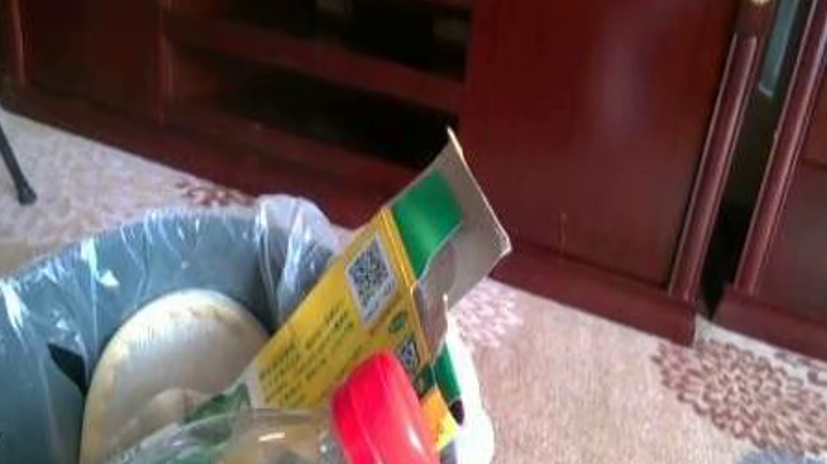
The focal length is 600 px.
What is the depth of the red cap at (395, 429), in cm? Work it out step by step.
Physical span ≈ 2.4 cm
Opposite edges: (342, 451), (426, 417)
Apparent span = √((426 − 342)² + (451 − 417)²) = 91 px
Depth = focal length × physical span ÷ apparent span = 600 × 2.4 ÷ 91 = 15.8 cm
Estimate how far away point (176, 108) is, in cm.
143.5
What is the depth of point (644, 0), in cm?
103.8
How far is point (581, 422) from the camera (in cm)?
88.6
